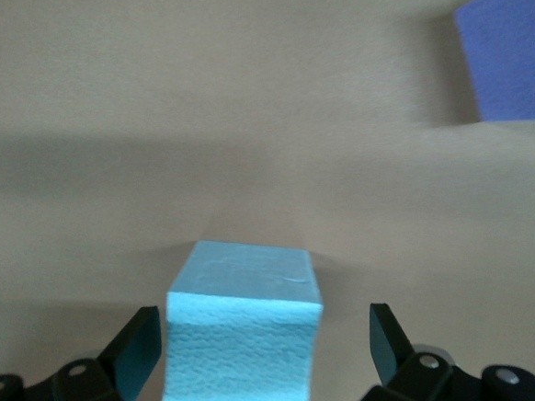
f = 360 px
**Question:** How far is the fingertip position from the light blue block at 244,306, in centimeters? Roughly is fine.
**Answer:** 4 cm

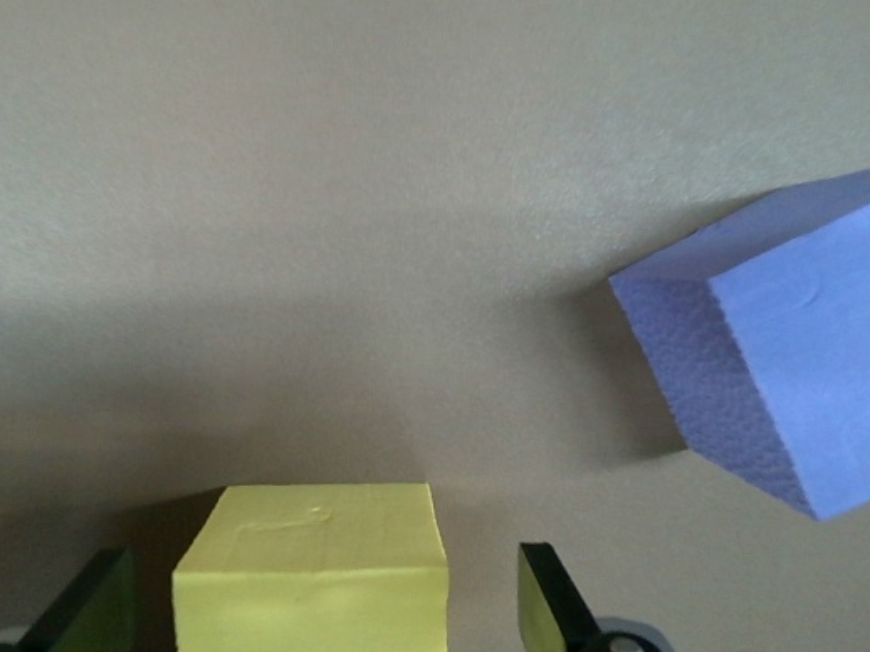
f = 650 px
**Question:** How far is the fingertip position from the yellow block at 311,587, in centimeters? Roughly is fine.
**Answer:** 3 cm

